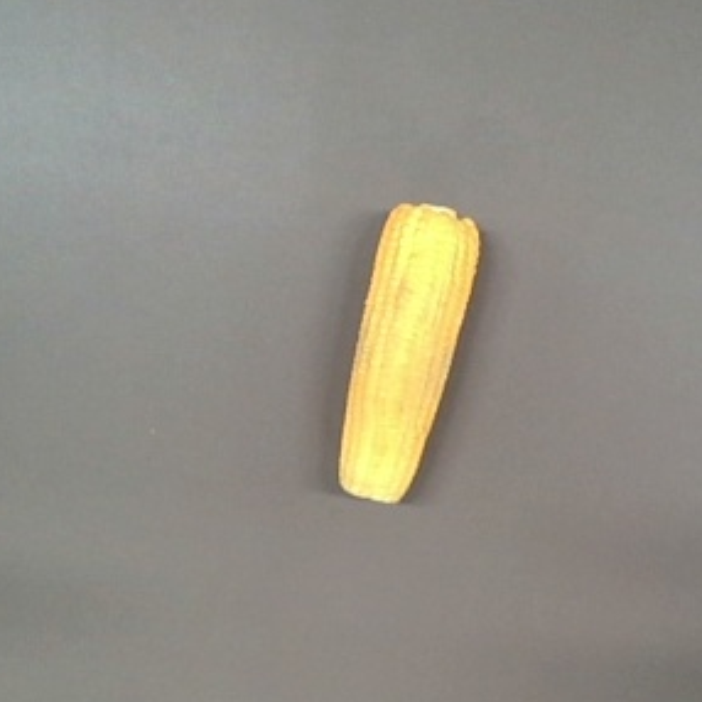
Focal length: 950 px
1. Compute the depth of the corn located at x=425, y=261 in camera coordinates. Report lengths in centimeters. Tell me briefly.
Roughly 47.0 centimeters.
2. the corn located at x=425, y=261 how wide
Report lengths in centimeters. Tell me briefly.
Somewhere near 4.7 centimeters.
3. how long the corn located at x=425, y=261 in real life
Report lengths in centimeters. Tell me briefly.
It comes to about 15.2 centimeters.
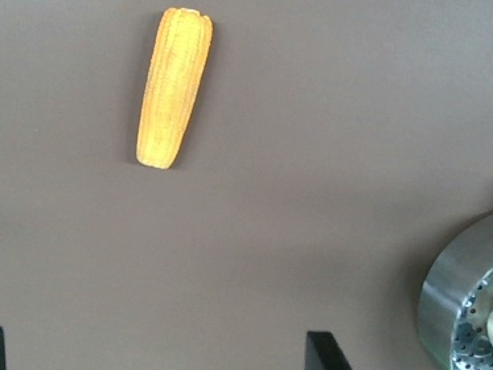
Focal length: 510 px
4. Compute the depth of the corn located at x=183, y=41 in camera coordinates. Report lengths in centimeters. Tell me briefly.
Roughly 46.9 centimeters.
